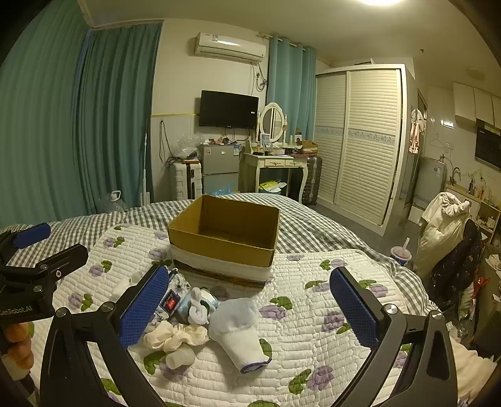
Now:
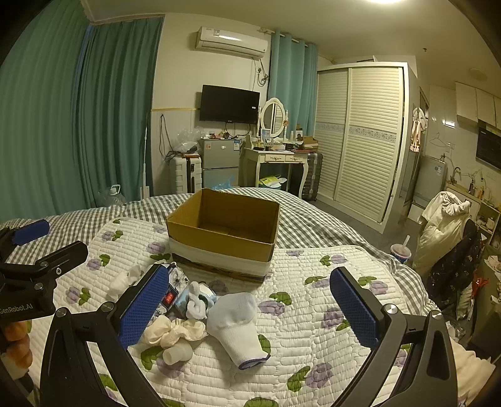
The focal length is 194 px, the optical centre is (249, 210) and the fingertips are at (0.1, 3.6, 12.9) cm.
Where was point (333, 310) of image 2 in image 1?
[333, 314]
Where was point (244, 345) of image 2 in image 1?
[246, 349]
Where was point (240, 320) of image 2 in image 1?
[241, 325]
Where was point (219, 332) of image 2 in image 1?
[221, 337]
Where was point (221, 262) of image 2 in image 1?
[222, 268]
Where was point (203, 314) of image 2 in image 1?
[205, 319]
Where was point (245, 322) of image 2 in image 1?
[247, 326]
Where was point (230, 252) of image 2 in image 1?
[231, 258]
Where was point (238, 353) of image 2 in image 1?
[239, 357]
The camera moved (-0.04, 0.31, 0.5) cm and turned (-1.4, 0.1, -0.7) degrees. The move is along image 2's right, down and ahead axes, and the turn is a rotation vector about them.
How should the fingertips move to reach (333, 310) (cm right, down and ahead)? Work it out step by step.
Match in image 1: (333, 314)
Lens distortion: too large to triangulate
Estimated depth ≈ 28.5 cm
Right of the camera ≈ 14.6 cm
Down from the camera ≈ 17.7 cm
Offset = (right, down, depth) - fingertips = (14.6, 17.7, 28.5) - (0.1, 3.6, 12.9) = (14.5, 14.1, 15.6) cm
Would the fingertips close on that exact spot? no
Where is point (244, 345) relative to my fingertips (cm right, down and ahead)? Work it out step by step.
Match in image 1: (246, 349)
Lens distortion: too large to triangulate
Estimated depth ≈ 21.2 cm
Right of the camera ≈ -0.7 cm
Down from the camera ≈ 18.0 cm
Offset = (right, down, depth) - fingertips = (-0.7, 18.0, 21.2) - (0.1, 3.6, 12.9) = (-0.8, 14.4, 8.3) cm
Would the fingertips close on that exact spot? no
